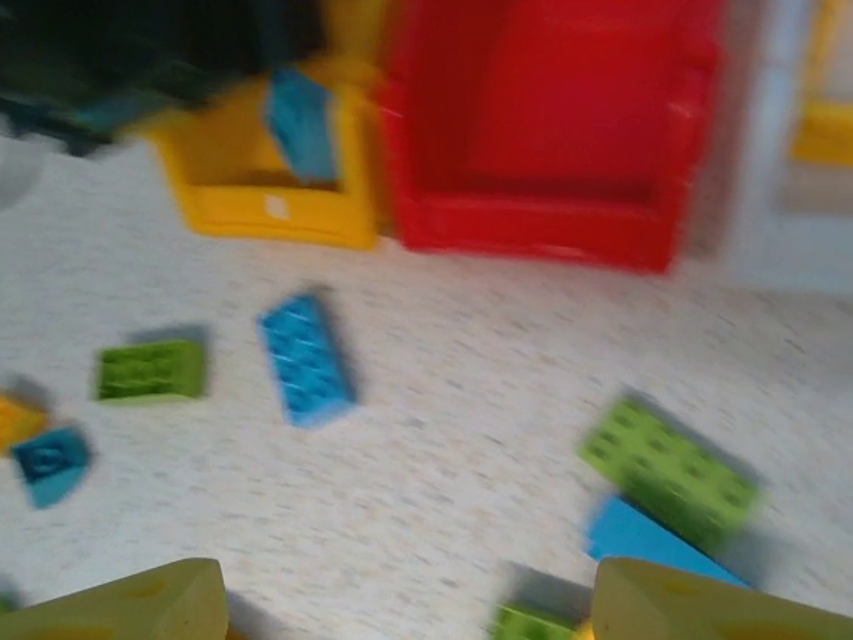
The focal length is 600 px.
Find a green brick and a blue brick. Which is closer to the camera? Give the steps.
Green brick: at (674, 478), depth ≈ 23.4 cm
Blue brick: at (307, 363), depth ≈ 29.6 cm
Compare the depths: 23.4 < 29.6
Closer: green brick
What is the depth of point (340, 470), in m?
0.299
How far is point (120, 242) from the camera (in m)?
0.395
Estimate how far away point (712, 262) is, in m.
0.256
